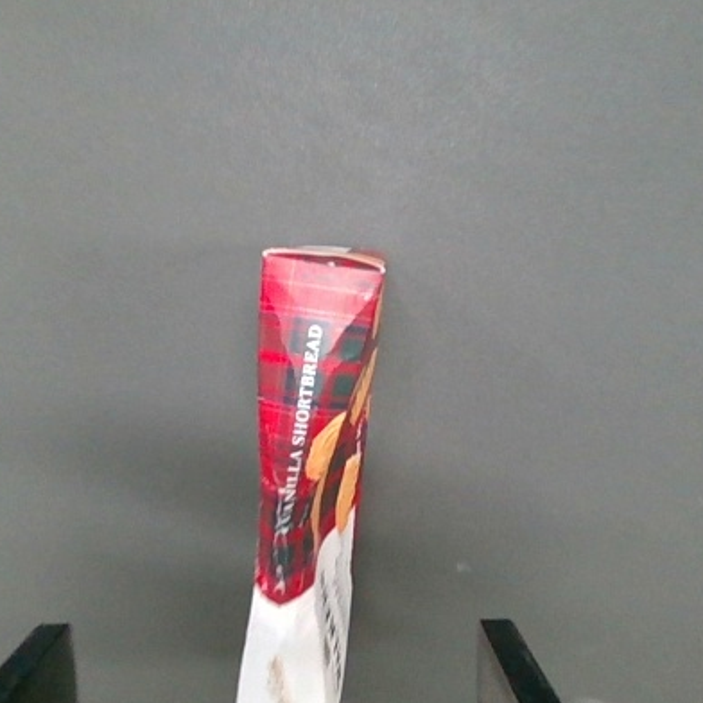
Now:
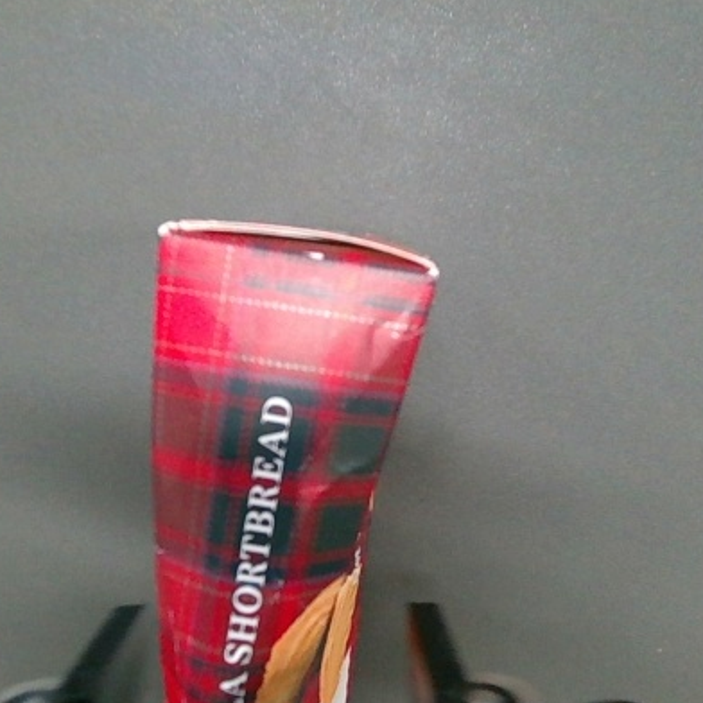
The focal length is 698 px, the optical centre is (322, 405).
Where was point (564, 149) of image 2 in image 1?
[475, 193]
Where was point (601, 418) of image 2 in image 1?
[506, 358]
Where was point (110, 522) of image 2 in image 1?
[200, 428]
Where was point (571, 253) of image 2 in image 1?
[482, 256]
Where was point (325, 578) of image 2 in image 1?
[337, 411]
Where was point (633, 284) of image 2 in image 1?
[522, 274]
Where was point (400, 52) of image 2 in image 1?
[376, 138]
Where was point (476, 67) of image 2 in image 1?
[421, 146]
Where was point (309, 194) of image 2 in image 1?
[322, 223]
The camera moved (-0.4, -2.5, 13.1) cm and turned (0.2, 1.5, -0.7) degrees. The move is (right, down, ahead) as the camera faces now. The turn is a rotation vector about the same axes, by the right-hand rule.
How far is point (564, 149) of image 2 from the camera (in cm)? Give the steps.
Match in image 1: (475, 193)
Lens distortion: small
Corrected for the turn = (475, 193) rotated by (-0.2, -1.5, 0.7) degrees = (458, 199)
Parallax in x = 458 - 564 = -106 px
Pixels from centre = 458 - 322 = 136 px
Depth = (focal length * move right - pixels from centre * move ahead) / parallax = (698 * (-0.4) - 136 * 13.1) / (-106) = (-279.2 - 1781.6) / (-106) = -2060.8 / (-106) = 19.4 cm
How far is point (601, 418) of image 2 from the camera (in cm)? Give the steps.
Match in image 1: (506, 358)
Lens distortion: small
Corrected for the turn = (506, 358) rotated by (-0.2, -1.5, 0.7) degrees = (487, 363)
Parallax in x = 487 - 601 = -114 px
Pixels from centre = 487 - 322 = 165 px
Depth = (focal length * move right - pixels from centre * move ahead) / parallax = (698 * (-0.4) - 165 * 13.1) / (-114) = (-279.2 - 2161.5) / (-114) = -2440.7 / (-114) = 21.4 cm
